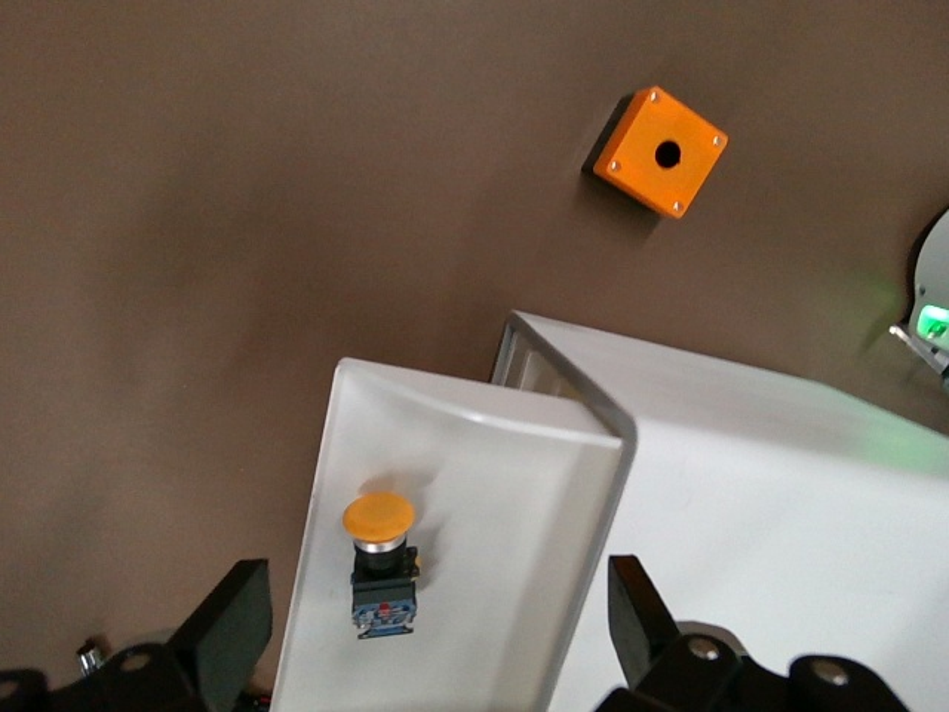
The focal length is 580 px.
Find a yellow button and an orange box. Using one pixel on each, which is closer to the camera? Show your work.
Yellow button: pixel (377, 518), depth: about 30.8 cm
Orange box: pixel (660, 152), depth: about 45.8 cm
Comparison: 30.8 < 45.8
Closer: yellow button
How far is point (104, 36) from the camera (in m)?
0.42
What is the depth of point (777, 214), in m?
0.55
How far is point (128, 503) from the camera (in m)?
0.54
